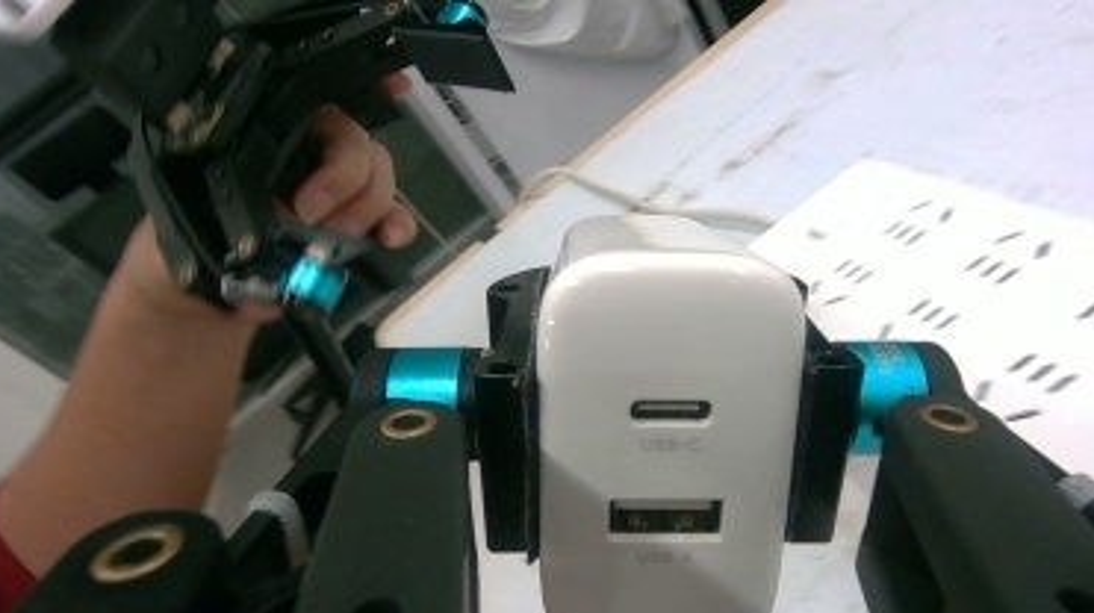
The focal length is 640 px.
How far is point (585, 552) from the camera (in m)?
0.090
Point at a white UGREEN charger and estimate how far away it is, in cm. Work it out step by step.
Location: (670, 319)
Edges: (541, 433), (794, 433)
Span in pixels = 794 - 541 = 253 px
Real span ≈ 3.4 cm
Distance from the camera = focal length · real span / span in pixels = 640 · 3.4 / 253 = 8.6 cm
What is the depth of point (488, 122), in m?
2.026
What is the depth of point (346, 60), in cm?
22.4
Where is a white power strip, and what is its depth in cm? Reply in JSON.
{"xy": [1065, 305], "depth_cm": 19.1}
